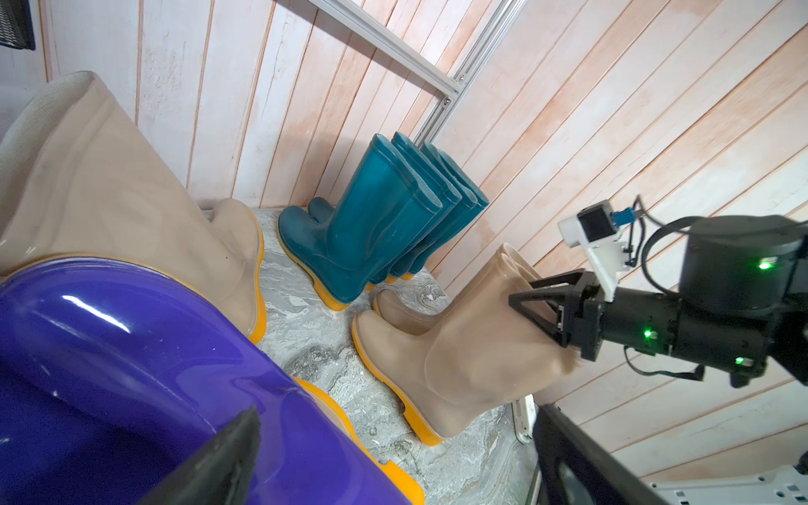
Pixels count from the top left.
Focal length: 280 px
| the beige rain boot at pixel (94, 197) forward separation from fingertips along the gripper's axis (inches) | 4.6 |
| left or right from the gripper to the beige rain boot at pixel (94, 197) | left |
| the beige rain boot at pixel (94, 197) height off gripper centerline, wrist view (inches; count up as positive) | 1.5 |
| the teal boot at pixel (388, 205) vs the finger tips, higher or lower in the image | higher |
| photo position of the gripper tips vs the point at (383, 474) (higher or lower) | higher |
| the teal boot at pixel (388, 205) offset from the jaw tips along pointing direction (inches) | 14.4 |
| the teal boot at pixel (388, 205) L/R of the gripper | left |
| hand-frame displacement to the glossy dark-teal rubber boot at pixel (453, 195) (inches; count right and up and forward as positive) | [3.7, -1.5, 16.1] |
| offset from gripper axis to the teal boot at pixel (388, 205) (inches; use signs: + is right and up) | [-0.5, -1.7] |
